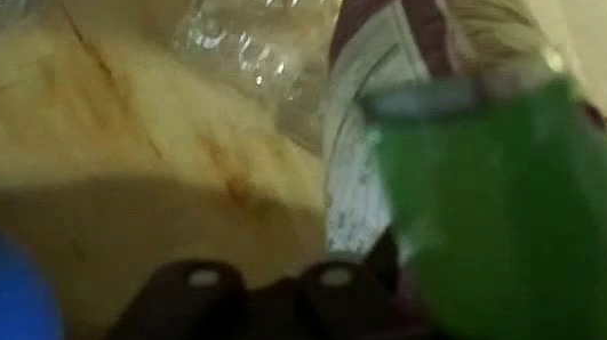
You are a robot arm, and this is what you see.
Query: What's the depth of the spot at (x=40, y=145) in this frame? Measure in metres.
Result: 0.437
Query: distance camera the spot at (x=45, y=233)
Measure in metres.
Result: 0.460
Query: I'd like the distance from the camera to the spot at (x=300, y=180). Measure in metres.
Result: 0.423
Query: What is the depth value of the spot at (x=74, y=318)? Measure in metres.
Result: 0.481
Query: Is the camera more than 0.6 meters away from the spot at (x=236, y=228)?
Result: No
